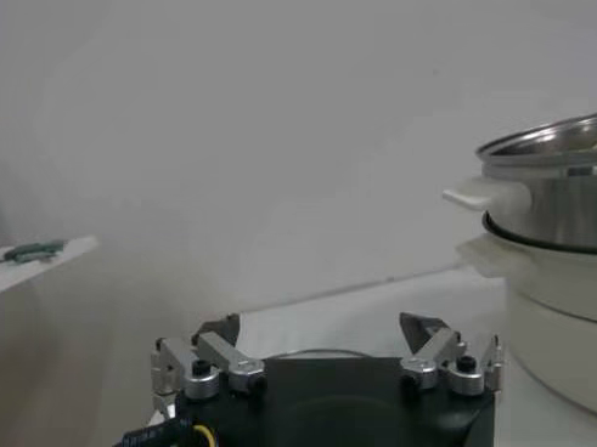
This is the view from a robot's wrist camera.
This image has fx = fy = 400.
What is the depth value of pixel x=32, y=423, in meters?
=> 0.835m
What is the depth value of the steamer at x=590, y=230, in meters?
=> 0.281m
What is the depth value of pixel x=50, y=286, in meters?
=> 0.767m
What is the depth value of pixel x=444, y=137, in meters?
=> 0.659m
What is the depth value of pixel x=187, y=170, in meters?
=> 0.698m
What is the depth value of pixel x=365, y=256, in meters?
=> 0.713m
